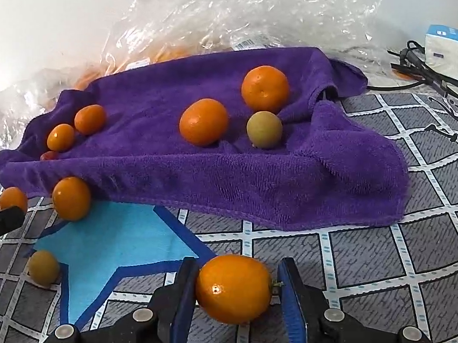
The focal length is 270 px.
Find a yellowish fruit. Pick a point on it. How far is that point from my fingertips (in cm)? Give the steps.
Where the fingertips would meet: pixel (240, 270), depth ~ 12.9 cm
Yellowish fruit: pixel (265, 128), depth ~ 18.2 cm
Ahead = object depth - fingertip depth = 18.2 - 12.9 = 5.3 cm
Right of the fingertips ~ 1.8 cm
Down from the fingertips ~ -8.4 cm
Distance = sqrt(ahead**2 + right**2 + down**2) = sqrt(5.3**2 + 1.8**2 + (-8.4)**2) = 10.1 cm
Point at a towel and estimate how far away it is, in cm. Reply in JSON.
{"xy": [332, 171], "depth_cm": 12.9}
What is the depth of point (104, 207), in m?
0.19
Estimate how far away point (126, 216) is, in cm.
17.9
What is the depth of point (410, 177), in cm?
15.1
